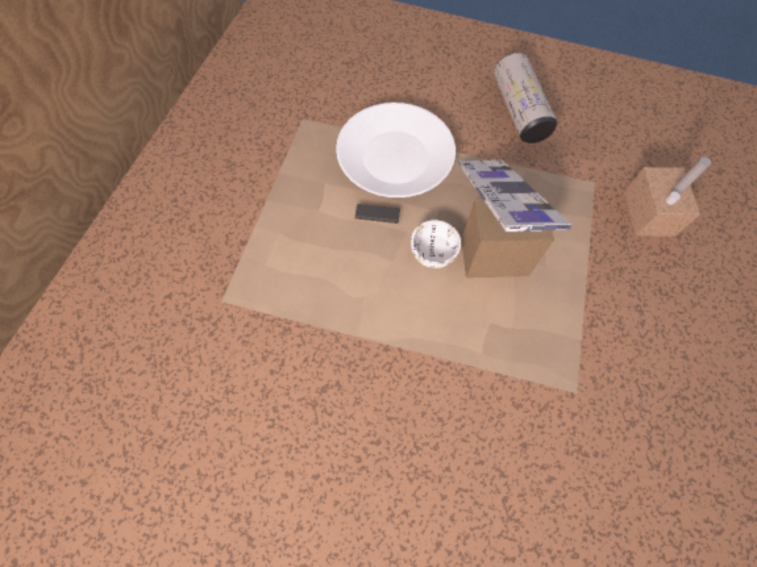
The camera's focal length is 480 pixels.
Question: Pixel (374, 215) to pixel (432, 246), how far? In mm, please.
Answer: 87 millimeters

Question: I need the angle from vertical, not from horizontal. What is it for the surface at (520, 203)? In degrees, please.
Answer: 52°

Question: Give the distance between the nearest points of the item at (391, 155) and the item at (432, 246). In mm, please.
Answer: 44 millimeters

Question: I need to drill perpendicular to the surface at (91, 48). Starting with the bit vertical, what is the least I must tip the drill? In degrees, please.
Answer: 90°

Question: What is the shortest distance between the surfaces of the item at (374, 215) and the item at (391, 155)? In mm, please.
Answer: 16 millimeters

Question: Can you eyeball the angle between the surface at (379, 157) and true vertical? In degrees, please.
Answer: 90°

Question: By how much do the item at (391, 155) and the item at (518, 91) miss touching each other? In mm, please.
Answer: 95 millimeters

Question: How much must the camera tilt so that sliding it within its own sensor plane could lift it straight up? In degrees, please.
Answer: 66°

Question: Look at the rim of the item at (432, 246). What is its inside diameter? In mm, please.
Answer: 56 millimeters

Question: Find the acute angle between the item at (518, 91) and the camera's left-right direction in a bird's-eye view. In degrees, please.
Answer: 79°

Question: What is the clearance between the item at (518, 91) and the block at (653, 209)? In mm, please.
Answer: 126 millimeters

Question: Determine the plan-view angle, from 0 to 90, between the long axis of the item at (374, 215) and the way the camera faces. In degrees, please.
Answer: 83°

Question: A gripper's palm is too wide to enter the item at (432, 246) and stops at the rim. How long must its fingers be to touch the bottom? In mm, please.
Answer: 22 millimeters

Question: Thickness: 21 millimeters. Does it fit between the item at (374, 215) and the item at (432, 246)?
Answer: yes

